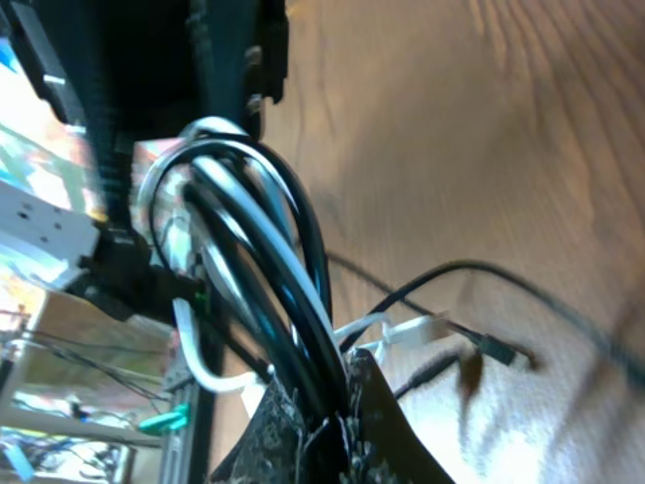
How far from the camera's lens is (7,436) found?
1252 millimetres

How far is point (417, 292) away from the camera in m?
0.323

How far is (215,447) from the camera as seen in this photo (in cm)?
42.4

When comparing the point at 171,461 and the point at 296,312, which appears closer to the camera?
the point at 296,312

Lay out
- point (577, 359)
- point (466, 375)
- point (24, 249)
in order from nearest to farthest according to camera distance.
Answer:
point (577, 359), point (466, 375), point (24, 249)

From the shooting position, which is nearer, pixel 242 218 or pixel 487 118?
pixel 242 218

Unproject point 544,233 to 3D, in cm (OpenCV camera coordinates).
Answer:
(13.6, -0.5, 26.9)

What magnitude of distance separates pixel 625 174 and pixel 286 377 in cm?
25.4

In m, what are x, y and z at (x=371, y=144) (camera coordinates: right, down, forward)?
(0.050, -0.100, 0.446)

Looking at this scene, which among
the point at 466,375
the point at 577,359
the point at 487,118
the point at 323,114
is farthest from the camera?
the point at 323,114

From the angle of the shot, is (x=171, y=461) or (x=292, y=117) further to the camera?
(x=292, y=117)

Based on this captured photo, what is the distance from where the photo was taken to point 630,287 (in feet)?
0.731

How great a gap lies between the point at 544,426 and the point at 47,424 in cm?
160.9

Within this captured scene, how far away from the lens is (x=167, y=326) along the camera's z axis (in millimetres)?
494

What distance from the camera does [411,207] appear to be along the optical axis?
1.193 feet

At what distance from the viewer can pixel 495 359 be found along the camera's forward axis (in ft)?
0.848

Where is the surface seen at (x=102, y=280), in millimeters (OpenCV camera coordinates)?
(-220, 38, 432)

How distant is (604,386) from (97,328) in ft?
5.298

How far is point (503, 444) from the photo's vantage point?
23.5cm

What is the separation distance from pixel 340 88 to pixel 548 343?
409 mm

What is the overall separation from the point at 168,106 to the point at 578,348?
231mm

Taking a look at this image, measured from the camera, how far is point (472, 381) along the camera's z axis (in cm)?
26.3

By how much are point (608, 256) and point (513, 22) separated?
23.2cm
